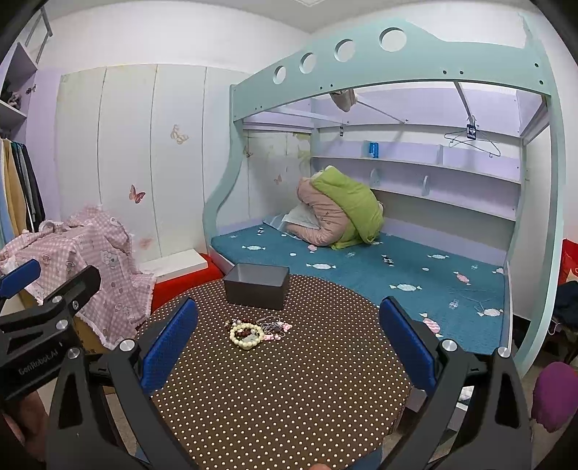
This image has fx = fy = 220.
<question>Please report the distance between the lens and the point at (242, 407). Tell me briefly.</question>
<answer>Depth: 0.9 ft.</answer>
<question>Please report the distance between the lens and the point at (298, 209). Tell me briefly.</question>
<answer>Depth: 5.7 ft.</answer>
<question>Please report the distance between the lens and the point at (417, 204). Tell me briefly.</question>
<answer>Depth: 5.0 ft.</answer>
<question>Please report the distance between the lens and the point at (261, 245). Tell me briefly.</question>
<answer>Depth: 5.3 ft.</answer>
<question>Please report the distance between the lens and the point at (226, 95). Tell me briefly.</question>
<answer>Depth: 4.9 ft.</answer>
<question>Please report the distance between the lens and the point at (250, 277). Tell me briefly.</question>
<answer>Depth: 1.7 ft.</answer>
